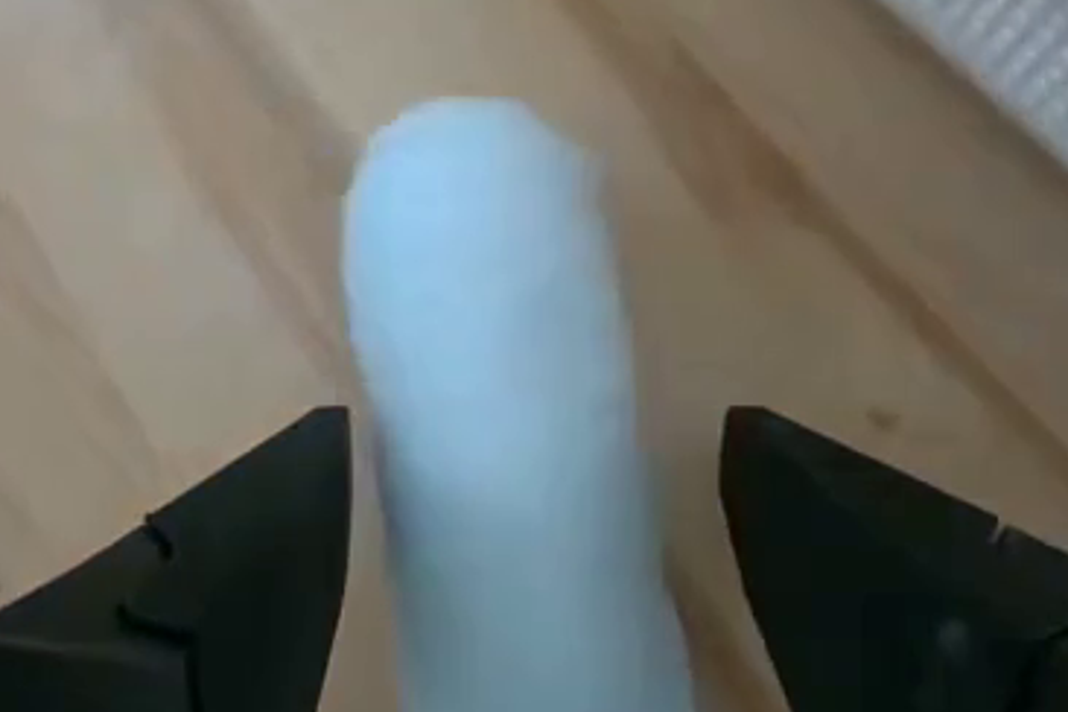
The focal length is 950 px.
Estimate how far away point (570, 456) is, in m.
0.110
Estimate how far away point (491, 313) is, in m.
0.114
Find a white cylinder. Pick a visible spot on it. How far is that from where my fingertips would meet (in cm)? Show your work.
Where the fingertips would meet: pixel (533, 444), depth ≈ 10.9 cm
White cylinder: pixel (509, 439), depth ≈ 11.0 cm
Ahead = object depth - fingertip depth = 11.0 - 10.9 = 0.1 cm
Right of the fingertips ≈ -0.3 cm
Down from the fingertips ≈ 0.0 cm
Distance = sqrt(ahead^2 + right^2 + down^2) = sqrt(0.1^2 + (-0.3)^2 + 0.0^2) = 0.3 cm
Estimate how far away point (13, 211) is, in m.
0.140
